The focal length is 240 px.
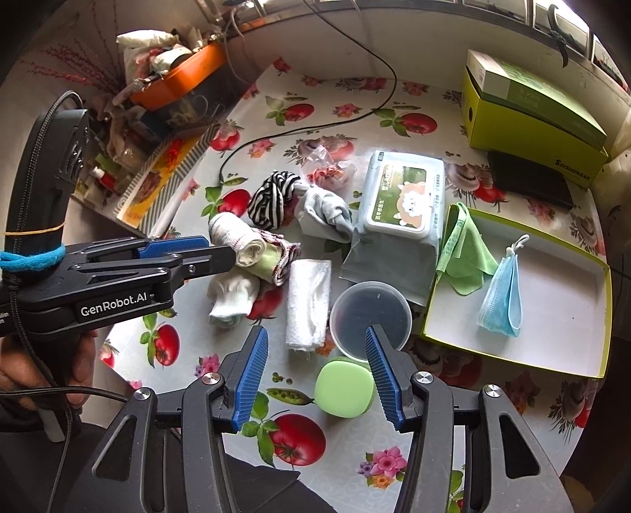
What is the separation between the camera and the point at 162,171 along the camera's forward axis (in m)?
0.528

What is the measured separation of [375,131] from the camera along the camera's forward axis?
36.1 centimetres

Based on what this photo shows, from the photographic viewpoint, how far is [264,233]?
0.297 metres

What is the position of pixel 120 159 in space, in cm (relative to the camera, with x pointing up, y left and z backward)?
(32.2, 57.8, -49.0)

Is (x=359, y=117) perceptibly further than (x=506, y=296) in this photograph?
Yes

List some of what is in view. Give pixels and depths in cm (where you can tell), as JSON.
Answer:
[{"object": "blue face mask", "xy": [501, 300], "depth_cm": 19.2}, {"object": "green cloth", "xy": [465, 253], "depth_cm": 21.8}, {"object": "green-rimmed tray", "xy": [552, 347]}]

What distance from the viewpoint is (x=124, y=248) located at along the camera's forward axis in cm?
13.9

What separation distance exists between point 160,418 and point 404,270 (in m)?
0.224

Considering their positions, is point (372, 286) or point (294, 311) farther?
point (294, 311)

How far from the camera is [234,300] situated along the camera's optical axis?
10.89 inches

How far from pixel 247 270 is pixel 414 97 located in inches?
18.24

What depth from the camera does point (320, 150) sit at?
0.327 metres

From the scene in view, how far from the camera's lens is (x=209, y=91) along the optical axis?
483 millimetres

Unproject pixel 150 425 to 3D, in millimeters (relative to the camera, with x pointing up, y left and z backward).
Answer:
(-49, 51, -51)

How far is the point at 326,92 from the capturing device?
0.449 m

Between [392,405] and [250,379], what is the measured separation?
0.180 feet

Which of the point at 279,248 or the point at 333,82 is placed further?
the point at 333,82

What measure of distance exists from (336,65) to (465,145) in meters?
0.349
